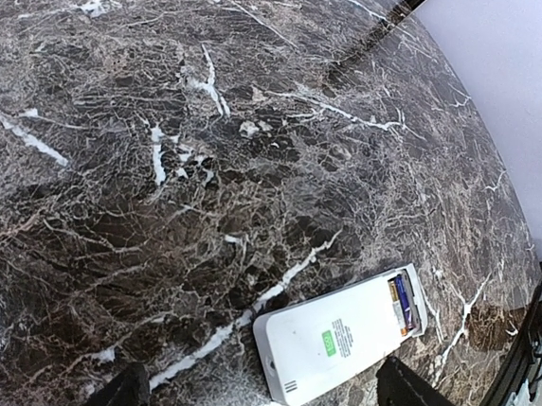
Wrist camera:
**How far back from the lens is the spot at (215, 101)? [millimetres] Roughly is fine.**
It's about 218 mm away.

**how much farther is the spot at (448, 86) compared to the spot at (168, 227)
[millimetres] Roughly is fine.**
It's 356 mm farther away.

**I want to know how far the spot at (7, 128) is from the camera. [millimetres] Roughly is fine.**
About 136 mm.

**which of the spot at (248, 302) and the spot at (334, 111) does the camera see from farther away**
I think the spot at (334, 111).

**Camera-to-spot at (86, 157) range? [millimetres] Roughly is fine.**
Around 157 mm.

